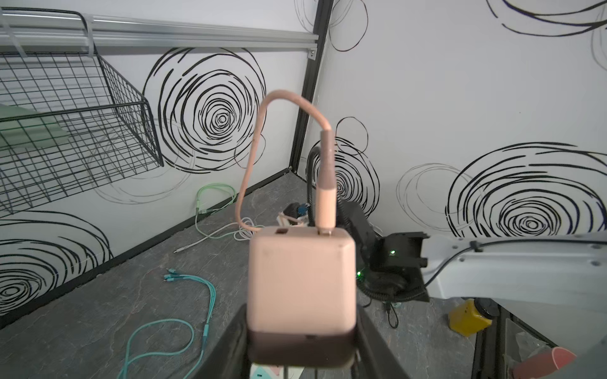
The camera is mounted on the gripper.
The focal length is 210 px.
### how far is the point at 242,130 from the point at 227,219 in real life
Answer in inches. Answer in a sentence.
In the real scene, the point at 227,219 and the point at 242,130 are separated by 9.7in, point to point.

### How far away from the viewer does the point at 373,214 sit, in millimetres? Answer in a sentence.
In camera coordinates, the point at 373,214 has a depth of 747mm.

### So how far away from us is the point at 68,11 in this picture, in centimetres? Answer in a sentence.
The estimated depth of the point at 68,11 from the camera is 26.0cm.

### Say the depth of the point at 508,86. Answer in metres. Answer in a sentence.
The point at 508,86 is at a depth of 0.423m.

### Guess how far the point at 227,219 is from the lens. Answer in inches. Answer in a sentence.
From the lens, the point at 227,219 is about 24.5in away.

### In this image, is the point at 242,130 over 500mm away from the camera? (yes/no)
Yes

